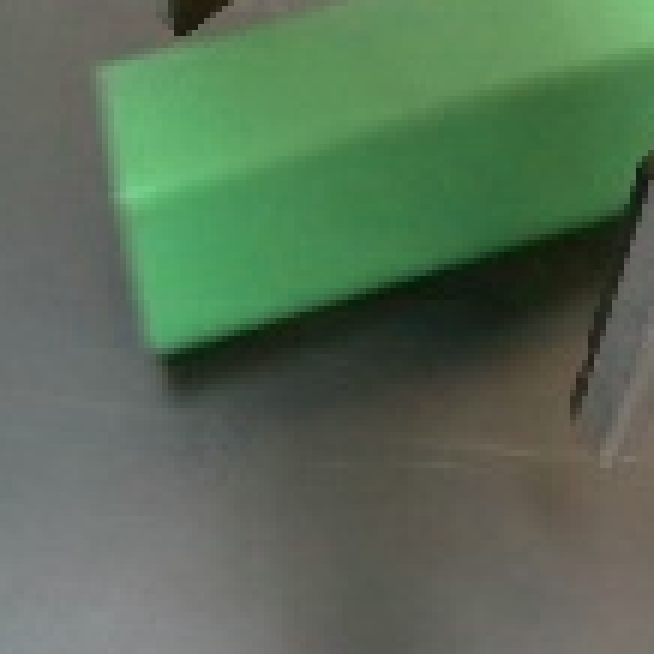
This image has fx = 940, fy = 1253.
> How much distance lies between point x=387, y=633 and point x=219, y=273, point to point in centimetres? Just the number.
5.1
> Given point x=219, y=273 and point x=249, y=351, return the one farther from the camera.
point x=249, y=351
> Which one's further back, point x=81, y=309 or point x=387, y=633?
point x=81, y=309
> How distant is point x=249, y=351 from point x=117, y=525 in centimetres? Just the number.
3.3
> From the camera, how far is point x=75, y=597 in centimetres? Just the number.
15.4
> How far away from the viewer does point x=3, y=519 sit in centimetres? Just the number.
16.0
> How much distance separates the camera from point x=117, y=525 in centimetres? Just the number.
15.9
